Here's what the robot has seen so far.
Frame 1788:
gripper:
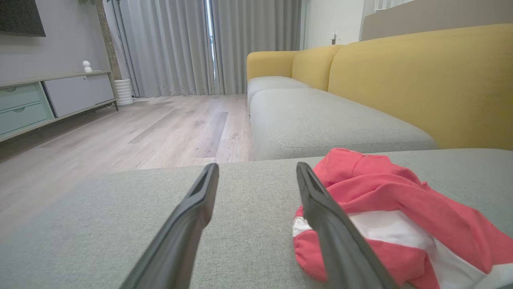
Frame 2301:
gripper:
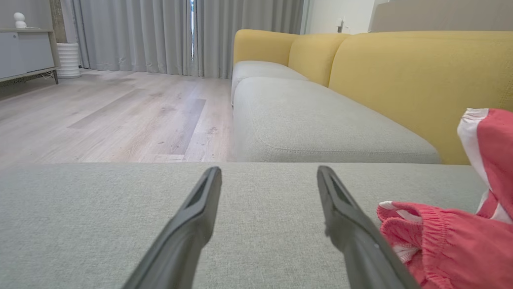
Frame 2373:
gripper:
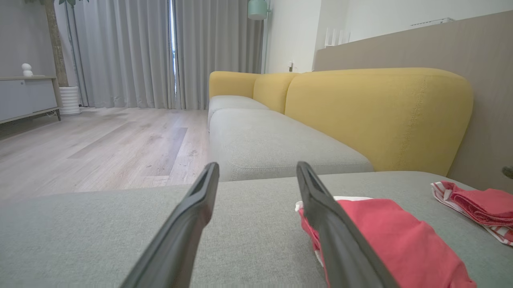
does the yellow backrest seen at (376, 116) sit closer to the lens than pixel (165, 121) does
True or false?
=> true
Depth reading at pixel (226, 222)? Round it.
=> ~1 foot
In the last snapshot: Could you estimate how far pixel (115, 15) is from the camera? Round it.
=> ~9 feet
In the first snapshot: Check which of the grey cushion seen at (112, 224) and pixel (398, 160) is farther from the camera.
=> pixel (398, 160)
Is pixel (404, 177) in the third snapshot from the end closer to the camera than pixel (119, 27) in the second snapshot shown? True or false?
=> true
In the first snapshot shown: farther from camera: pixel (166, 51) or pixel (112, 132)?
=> pixel (166, 51)
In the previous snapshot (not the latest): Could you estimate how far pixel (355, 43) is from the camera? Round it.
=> ~4 feet
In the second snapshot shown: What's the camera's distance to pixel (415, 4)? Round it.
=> ~4 feet
